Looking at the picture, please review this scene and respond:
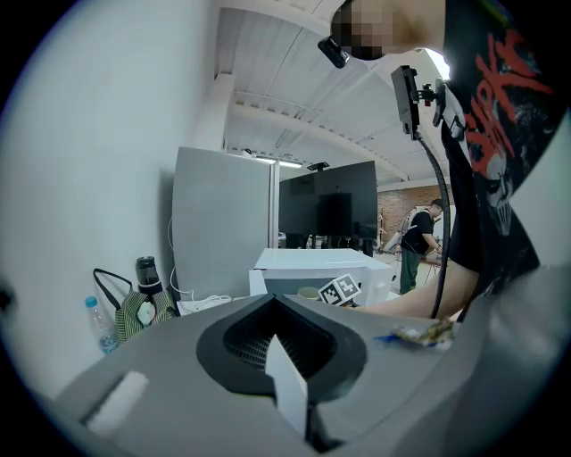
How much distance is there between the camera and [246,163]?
0.69 meters

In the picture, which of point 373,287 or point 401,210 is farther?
point 401,210

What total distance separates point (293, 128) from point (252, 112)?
75.0 cm

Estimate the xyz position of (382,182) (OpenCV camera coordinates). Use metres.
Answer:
(3.491, -1.629, 4.228)

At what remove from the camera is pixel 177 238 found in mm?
516

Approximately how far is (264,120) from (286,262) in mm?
2436

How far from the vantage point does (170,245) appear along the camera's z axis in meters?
0.61

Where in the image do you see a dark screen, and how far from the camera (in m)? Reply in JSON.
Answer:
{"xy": [326, 210], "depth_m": 1.381}

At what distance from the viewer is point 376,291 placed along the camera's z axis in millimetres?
371

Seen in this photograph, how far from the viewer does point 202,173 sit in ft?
1.84

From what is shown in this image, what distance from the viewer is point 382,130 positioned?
1.96 meters

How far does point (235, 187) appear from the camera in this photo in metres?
0.66

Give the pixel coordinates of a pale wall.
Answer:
[107, 134]

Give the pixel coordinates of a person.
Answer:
(417, 246)

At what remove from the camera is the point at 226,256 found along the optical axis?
25.49 inches

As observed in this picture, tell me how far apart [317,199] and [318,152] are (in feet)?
8.21

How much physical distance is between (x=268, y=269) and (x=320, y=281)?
0.570ft

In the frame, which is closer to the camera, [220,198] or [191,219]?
[191,219]

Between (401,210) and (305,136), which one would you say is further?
(401,210)

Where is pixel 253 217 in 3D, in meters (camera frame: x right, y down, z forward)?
(-0.184, -0.052, 0.725)
